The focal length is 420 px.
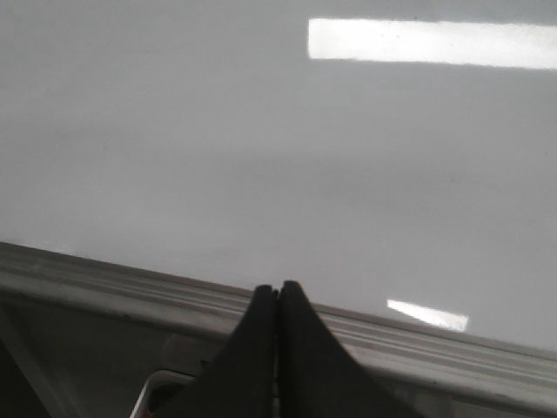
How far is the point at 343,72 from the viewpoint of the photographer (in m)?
0.218

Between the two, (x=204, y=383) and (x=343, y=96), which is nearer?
(x=204, y=383)

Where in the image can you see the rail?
(105,282)

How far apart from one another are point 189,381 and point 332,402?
0.743ft

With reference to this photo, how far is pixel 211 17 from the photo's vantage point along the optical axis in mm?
229

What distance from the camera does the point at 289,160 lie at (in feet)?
0.686

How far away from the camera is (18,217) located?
0.209 metres

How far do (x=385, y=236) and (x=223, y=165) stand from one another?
0.085 metres

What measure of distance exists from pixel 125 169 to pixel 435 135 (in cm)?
15.4

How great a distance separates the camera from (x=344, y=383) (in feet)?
0.231

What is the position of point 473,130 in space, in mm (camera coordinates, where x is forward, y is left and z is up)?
(206, -92, 33)

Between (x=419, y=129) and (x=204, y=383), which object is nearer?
(x=204, y=383)

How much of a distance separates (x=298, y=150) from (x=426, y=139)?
6.2 cm

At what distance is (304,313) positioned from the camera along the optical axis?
0.096m

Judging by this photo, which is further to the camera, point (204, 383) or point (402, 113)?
point (402, 113)

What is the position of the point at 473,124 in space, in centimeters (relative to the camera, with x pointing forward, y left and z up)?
(20.6, -9.2, 3.6)

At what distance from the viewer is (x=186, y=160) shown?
0.214 meters

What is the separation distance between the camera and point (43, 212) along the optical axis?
210 mm
